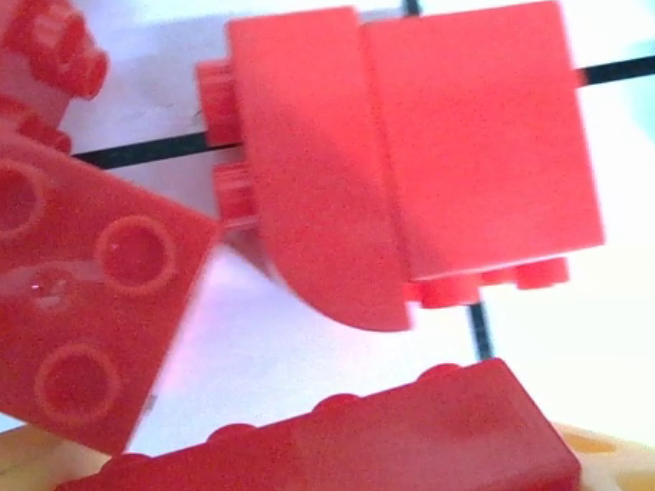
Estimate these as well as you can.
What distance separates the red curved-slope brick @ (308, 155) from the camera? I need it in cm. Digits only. 8.0
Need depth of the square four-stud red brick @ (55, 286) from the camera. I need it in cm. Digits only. 6.7
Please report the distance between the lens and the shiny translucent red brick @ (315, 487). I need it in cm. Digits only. 6.2
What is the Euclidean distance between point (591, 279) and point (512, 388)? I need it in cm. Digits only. 5.8
